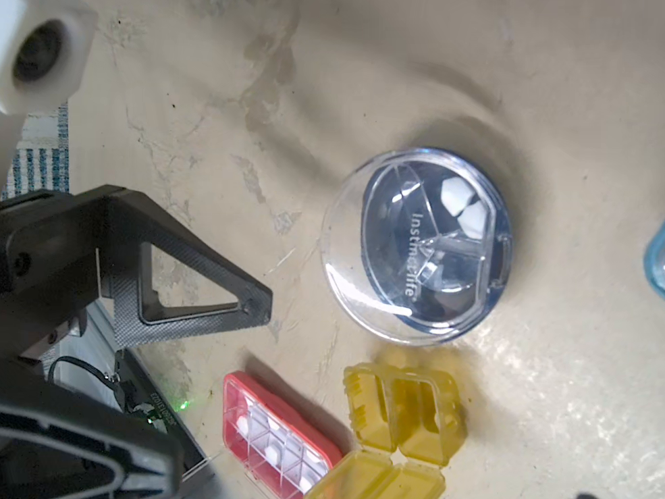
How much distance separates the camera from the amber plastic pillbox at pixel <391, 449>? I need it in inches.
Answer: The amber plastic pillbox at pixel <391, 449> appears at a camera distance of 8.6 in.
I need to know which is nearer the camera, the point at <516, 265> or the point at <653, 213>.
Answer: In this photo, of the point at <516, 265> and the point at <653, 213>, the one closer to the camera is the point at <653, 213>.
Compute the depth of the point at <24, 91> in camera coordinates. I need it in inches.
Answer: Seen from the camera, the point at <24, 91> lies at a depth of 5.2 in.
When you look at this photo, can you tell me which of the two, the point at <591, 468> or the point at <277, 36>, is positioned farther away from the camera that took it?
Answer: In terms of distance to the camera, between the point at <591, 468> and the point at <277, 36> the larger belongs to the point at <277, 36>.
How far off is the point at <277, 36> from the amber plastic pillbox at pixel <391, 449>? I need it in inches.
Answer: The distance separating the amber plastic pillbox at pixel <391, 449> and the point at <277, 36> is roughly 8.5 in.
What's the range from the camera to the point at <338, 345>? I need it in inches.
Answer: Seen from the camera, the point at <338, 345> lies at a depth of 10.5 in.
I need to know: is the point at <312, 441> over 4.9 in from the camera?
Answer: Yes.
